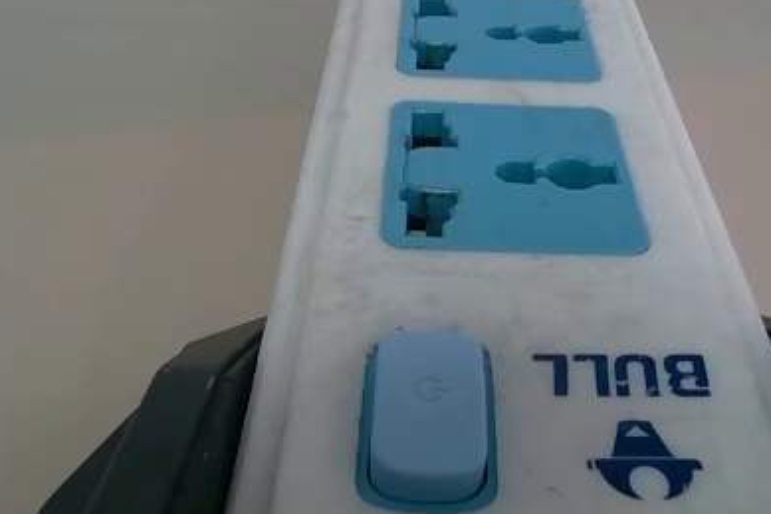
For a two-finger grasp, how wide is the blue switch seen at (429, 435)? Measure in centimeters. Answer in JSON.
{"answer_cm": 1.2}
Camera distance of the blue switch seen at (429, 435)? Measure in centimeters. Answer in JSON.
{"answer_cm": 6.8}
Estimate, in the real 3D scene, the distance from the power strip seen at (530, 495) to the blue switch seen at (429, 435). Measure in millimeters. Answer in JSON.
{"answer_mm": 10}
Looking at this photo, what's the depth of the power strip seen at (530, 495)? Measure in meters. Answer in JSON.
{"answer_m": 0.068}
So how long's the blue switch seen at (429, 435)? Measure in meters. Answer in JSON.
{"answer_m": 0.017}
